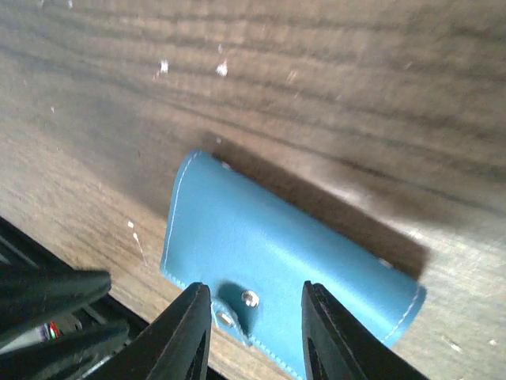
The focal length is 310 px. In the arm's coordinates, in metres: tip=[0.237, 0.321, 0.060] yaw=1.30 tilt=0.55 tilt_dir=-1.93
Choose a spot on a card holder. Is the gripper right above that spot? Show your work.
Card holder: at (236, 239)
Going straight down, the gripper lands at: (292, 259)
Offset right in the image ≈ -0.025 m
Offset up in the image ≈ 0.000 m
Image right, in the arm's axes = (cos(yaw), sin(yaw)) = (cos(1.30), sin(1.30)) = (0.267, 0.964)
Image up, in the arm's axes = (-sin(yaw), cos(yaw)) = (-0.964, 0.267)
Move = offset right × image right + offset up × image up = -0.025 × (0.267, 0.964) + 0.000 × (-0.964, 0.267) = (-0.007, -0.024) m
Goal = tip + move = (0.237, 0.321) + (-0.007, -0.024) = (0.230, 0.297) m
Length of the move = √((-0.007)² + (-0.024)²) = 0.025 m
Lined up (within 0.02 m)? 0.025 ≥ 0.02, so no
